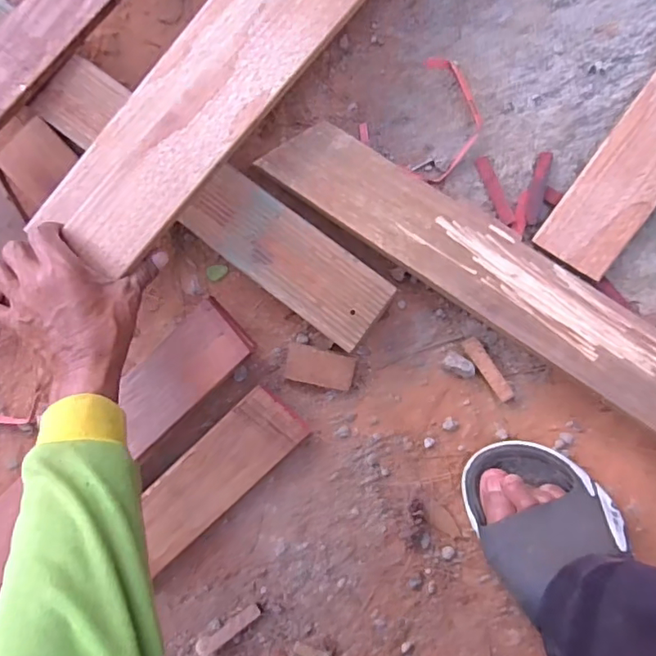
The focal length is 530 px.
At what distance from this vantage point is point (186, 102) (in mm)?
429

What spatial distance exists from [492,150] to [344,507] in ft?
1.164

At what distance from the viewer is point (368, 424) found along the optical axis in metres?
0.499

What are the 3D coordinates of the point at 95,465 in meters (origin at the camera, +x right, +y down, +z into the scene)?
(-0.140, 0.083, 0.320)

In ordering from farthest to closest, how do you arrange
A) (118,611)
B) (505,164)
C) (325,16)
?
(505,164) > (325,16) > (118,611)

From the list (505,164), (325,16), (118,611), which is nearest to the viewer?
(118,611)

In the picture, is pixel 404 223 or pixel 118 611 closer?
pixel 118 611

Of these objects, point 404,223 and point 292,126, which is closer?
point 404,223

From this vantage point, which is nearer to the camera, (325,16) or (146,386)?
(325,16)

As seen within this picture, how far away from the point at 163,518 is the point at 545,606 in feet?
1.080

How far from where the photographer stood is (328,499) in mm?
509

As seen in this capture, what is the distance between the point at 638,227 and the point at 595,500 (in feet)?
0.755

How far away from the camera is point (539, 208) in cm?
46.6

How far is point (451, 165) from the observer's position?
0.481 metres

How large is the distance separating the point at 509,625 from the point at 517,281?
30.8cm

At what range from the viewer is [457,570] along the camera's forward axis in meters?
0.481

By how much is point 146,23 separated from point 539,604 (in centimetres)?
64.3

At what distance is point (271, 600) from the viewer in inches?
20.05

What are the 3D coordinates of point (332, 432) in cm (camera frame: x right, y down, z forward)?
(0.4, 10.0, 50.8)

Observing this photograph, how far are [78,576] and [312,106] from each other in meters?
0.425

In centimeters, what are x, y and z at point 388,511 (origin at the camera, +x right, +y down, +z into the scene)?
(5.7, 17.1, 49.6)

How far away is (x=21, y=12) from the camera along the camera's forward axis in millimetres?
490

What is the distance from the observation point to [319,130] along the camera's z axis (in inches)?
18.08
